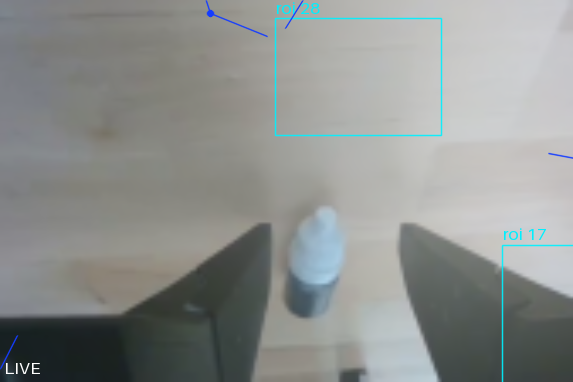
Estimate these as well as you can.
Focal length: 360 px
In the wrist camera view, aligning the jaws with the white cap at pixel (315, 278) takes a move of 0.009 meters to the left and 0.013 meters down.
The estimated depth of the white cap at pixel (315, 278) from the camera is 0.113 meters.
